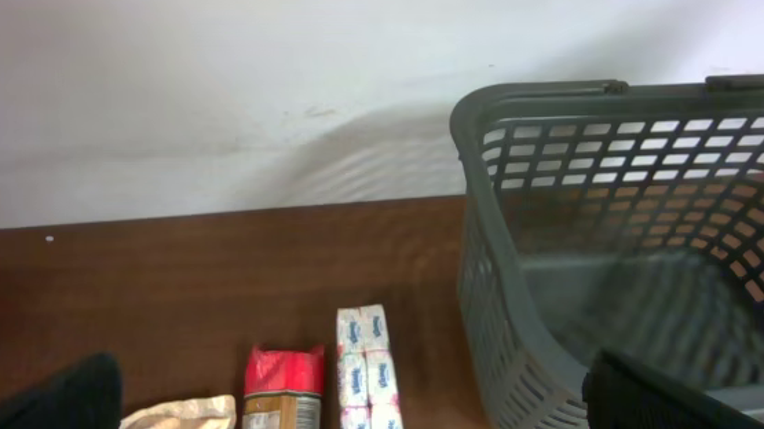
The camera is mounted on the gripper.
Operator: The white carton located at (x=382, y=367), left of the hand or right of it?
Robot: right
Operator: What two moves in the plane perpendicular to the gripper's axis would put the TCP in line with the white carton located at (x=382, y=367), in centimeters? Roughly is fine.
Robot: right 1 centimeter, down 27 centimeters
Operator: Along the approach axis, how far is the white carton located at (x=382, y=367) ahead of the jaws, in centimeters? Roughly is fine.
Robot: 27 centimeters
